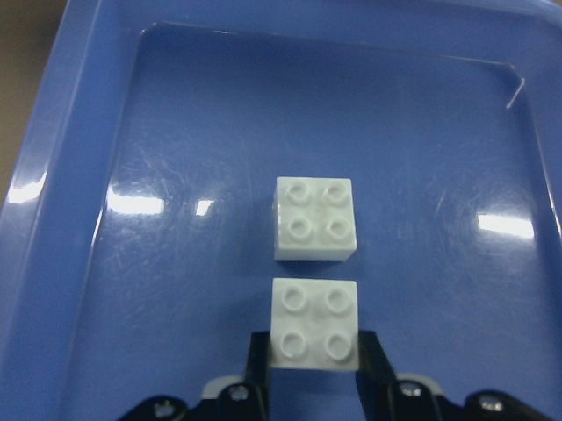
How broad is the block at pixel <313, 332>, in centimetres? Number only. 3.1
